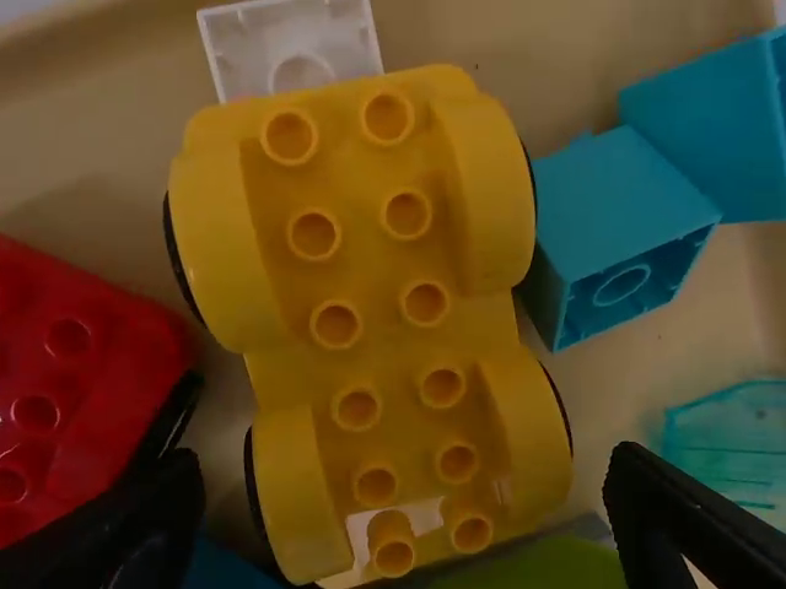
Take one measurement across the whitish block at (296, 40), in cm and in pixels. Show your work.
True span ≈ 3.3 cm
Opposite edges: (207, 56), (374, 27)
Apparent span = √((374 - 207)² + (56 - 27)²) = 169 px
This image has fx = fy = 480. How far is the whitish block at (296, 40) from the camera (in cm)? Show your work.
Distance from the camera = focal length × true span / apparent span = 480 × 3.3 / 169 = 9.4 cm
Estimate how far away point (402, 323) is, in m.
0.089
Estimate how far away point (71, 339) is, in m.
0.091
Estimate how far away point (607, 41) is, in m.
0.109
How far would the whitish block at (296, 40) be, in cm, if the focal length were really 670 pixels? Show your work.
Distance from the camera = focal length × true span / apparent span = 670 × 3.3 / 169 = 13.1 cm
